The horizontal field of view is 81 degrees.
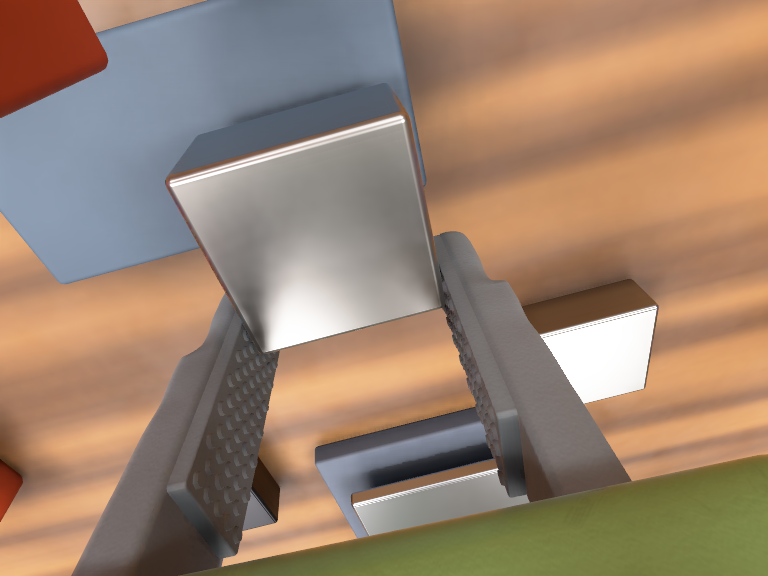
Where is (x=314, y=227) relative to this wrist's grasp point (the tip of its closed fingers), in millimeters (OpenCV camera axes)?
(-4, -8, -49)

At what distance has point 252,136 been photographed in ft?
0.316

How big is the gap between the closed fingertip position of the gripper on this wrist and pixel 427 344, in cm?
8.3

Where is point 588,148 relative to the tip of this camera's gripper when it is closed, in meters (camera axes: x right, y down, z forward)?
(0.087, -0.048, 0.023)

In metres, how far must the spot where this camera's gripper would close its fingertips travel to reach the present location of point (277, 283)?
0.045

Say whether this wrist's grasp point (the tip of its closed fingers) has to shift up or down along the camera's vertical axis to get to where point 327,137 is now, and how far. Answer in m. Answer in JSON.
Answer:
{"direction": "up", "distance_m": 0.024}

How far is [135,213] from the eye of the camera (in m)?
0.131

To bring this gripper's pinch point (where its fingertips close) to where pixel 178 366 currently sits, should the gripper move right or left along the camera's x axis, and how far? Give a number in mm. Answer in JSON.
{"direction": "left", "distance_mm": 36}

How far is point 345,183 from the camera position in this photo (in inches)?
3.61

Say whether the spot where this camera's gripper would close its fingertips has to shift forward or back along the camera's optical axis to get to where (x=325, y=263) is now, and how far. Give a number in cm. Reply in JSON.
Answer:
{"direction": "back", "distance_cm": 4.4}

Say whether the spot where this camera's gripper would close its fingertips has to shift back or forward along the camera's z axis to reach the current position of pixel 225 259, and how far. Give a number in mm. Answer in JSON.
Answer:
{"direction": "back", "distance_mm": 47}

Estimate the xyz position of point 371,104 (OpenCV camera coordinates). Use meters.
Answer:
(-0.003, -0.038, 0.095)

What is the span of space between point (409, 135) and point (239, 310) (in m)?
0.056

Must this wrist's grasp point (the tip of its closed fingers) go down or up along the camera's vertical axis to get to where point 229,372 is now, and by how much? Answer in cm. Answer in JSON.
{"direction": "down", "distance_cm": 2.3}

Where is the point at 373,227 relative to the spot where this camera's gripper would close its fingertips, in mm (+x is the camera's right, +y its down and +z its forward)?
(8, -9, -48)

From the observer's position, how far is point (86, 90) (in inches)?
4.40

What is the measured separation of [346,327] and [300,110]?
2.08 inches

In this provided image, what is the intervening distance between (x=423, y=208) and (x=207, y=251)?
1.86 inches

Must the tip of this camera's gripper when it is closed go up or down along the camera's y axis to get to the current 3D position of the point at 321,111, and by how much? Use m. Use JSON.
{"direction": "up", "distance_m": 0.034}

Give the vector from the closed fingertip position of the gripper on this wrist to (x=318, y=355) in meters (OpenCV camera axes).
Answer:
(-0.020, 0.036, 0.066)
